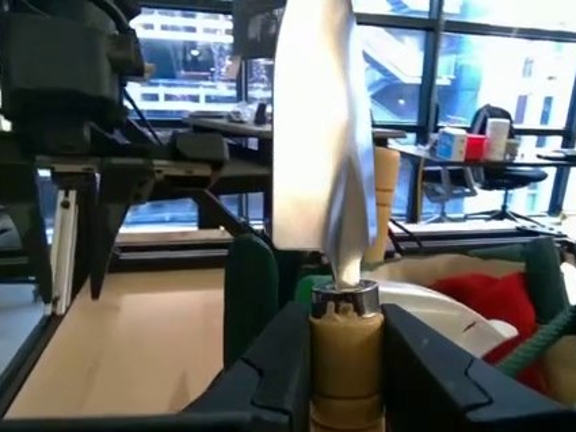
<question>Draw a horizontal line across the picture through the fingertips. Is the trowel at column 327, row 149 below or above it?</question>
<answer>above</answer>
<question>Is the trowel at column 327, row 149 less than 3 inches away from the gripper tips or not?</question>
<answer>yes</answer>
